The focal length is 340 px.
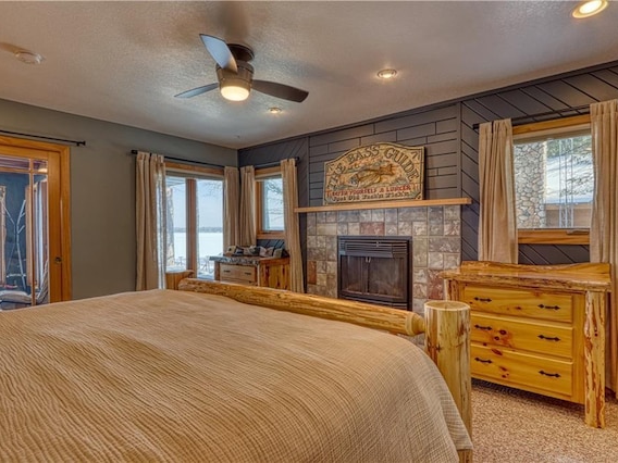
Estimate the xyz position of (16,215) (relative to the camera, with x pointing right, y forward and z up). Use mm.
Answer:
(-2833, 3322, 153)

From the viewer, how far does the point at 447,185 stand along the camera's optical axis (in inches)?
132

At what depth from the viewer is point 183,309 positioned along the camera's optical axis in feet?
5.91

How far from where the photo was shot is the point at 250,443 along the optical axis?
70 cm

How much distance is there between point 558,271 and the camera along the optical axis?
8.21 feet

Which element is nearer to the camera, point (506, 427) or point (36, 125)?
point (506, 427)

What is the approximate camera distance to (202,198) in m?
4.99

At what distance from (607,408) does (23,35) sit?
4.47 m

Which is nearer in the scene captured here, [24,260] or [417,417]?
[417,417]

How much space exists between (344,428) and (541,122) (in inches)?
120

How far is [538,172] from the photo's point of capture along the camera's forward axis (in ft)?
9.71

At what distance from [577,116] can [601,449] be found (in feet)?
7.56

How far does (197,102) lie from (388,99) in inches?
72.1

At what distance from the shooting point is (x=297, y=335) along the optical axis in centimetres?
129

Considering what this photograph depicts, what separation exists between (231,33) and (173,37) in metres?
0.38

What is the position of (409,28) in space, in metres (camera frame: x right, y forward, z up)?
(0.61, 2.08, 1.23)

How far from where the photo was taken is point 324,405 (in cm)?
84

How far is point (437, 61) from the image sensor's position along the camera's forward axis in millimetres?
2502

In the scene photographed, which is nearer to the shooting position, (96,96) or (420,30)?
(420,30)

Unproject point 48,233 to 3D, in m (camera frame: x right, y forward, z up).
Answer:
(-2.64, 3.47, -0.02)

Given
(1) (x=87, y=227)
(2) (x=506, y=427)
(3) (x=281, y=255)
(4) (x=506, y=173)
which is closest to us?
(2) (x=506, y=427)

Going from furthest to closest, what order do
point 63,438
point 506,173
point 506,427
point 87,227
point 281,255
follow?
1. point 281,255
2. point 87,227
3. point 506,173
4. point 506,427
5. point 63,438

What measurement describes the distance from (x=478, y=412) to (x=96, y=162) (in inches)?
168
